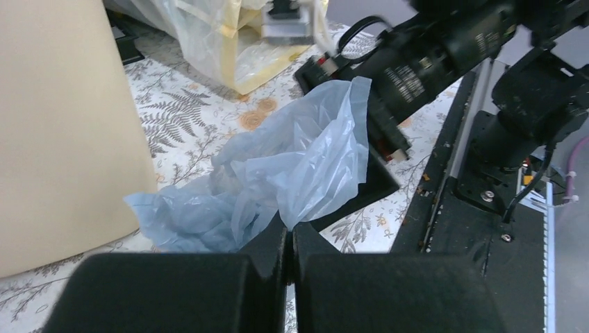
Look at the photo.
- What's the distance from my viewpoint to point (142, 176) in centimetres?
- 27.4 cm.
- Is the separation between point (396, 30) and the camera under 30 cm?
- Yes.
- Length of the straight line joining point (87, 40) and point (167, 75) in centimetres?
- 32.4 cm.
